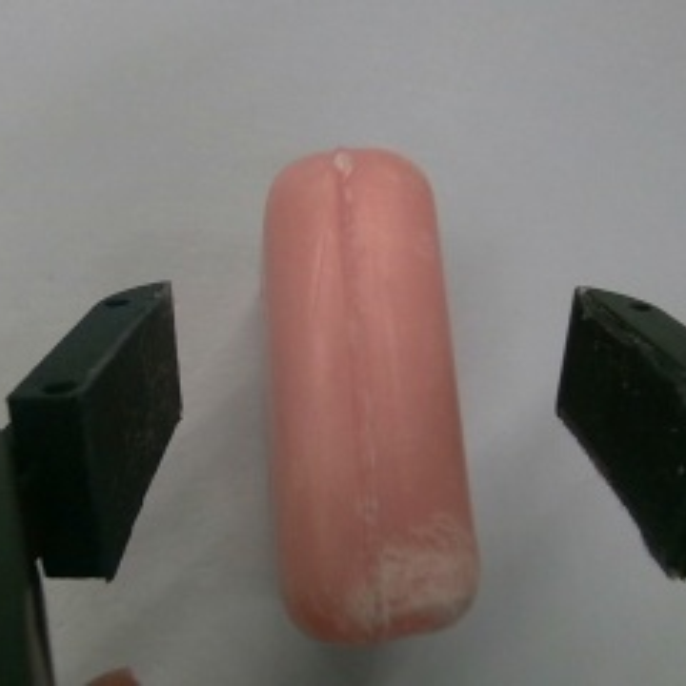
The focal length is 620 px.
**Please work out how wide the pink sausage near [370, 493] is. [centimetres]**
2.9

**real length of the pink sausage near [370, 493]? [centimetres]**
7.6

